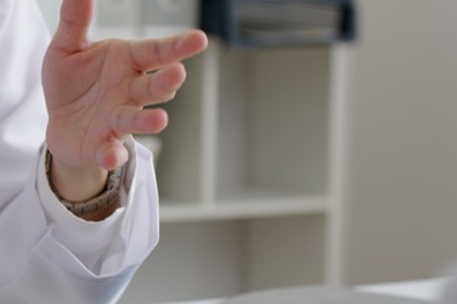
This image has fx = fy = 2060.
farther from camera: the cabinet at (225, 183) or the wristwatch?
cabinet

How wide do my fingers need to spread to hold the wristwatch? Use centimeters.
4

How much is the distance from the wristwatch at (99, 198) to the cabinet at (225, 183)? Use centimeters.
149

